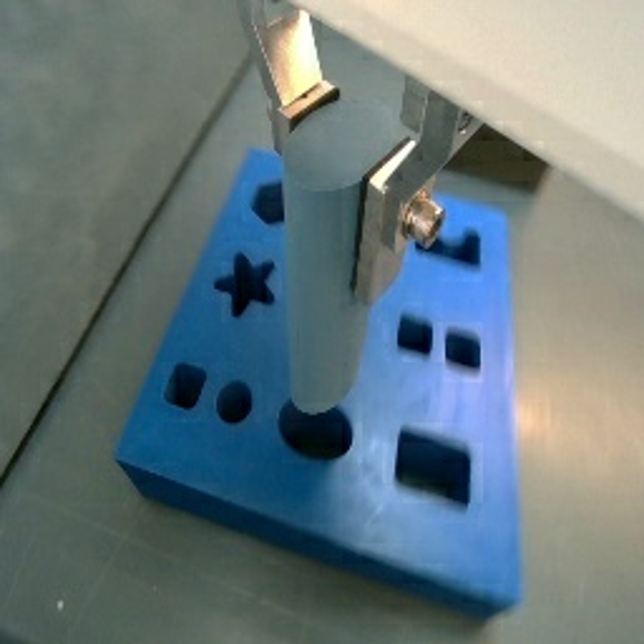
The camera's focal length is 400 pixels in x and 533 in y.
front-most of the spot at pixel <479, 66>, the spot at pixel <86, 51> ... The spot at pixel <479, 66>
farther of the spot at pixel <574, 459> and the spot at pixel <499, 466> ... The spot at pixel <574, 459>
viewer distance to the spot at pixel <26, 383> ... 280 mm
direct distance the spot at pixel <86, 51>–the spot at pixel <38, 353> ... 203 mm
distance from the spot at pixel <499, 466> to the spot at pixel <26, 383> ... 321 mm
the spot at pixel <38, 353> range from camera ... 289 mm
